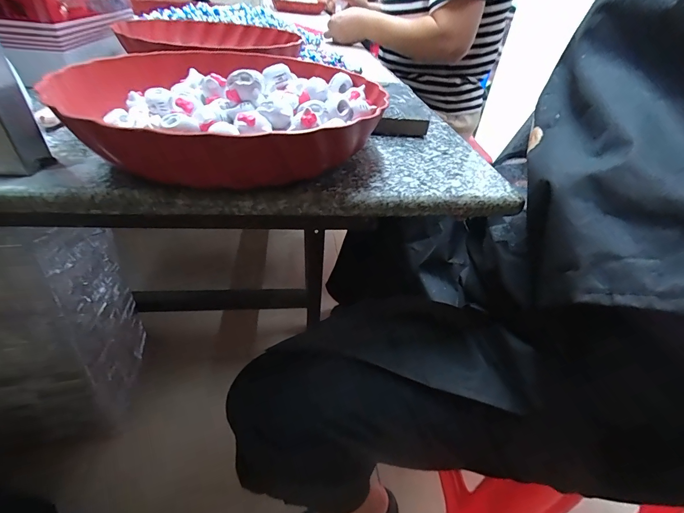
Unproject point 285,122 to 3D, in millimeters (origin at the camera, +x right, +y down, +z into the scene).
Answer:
(-42, -98, 252)

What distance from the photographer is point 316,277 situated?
956mm

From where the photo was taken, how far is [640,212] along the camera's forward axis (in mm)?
163

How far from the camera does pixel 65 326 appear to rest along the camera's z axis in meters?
0.592

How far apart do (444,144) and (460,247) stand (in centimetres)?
21.4

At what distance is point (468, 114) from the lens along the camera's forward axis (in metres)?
0.840

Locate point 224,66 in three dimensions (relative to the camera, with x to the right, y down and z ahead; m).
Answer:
(-0.129, -0.208, 0.375)

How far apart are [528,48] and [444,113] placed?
27.49 inches

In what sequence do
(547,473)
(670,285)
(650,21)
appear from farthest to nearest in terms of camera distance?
(547,473), (650,21), (670,285)

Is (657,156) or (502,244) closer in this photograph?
(657,156)

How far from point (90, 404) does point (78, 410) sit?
0.073 ft

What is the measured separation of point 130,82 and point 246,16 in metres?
0.540

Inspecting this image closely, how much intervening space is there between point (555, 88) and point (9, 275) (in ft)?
2.372

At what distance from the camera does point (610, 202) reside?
0.173 m

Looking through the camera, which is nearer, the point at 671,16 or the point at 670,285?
the point at 670,285

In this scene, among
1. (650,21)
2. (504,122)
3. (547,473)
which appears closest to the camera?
(650,21)

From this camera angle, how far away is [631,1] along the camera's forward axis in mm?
204

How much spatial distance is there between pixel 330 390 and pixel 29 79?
17.72 inches

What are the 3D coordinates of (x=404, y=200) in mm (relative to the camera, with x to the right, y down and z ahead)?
(45, -41, 251)

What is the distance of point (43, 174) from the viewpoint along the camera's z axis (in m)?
0.228

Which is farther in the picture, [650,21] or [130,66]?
[130,66]

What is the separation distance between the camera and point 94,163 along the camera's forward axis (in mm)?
244

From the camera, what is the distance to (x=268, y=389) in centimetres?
33.3
